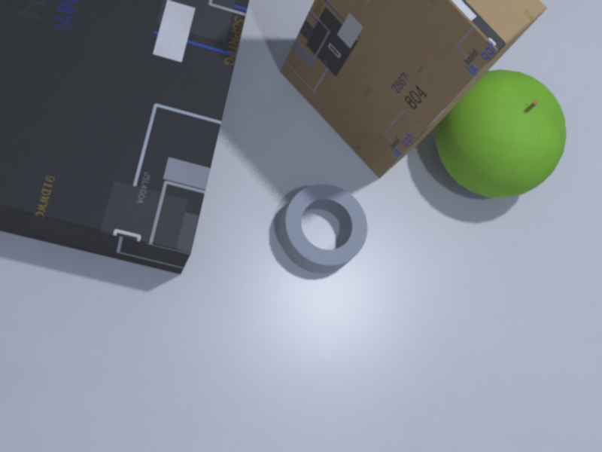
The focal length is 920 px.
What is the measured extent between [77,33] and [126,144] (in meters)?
0.072

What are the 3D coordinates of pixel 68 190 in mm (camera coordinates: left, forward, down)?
(125, 491, -19)

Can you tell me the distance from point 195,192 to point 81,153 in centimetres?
6.5

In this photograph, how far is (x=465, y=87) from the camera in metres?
0.470

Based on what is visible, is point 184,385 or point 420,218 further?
point 420,218

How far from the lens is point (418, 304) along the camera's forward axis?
1.875 ft

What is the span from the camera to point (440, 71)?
472 millimetres

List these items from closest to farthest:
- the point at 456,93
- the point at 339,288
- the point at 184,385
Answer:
the point at 456,93 → the point at 184,385 → the point at 339,288

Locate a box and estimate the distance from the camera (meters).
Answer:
(398, 65), 0.496 meters

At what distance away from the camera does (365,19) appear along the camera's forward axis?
49.1 cm

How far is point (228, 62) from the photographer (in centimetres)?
53.8

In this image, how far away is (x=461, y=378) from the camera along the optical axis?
56.4 centimetres

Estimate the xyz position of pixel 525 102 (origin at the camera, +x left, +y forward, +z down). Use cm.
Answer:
(-13.4, 54.7, -7.4)

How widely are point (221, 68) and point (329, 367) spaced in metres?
0.187

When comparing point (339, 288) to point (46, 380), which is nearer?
point (46, 380)

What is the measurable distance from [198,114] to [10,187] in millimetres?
111

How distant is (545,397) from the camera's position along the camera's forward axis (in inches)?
22.59

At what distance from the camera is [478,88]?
0.555 m
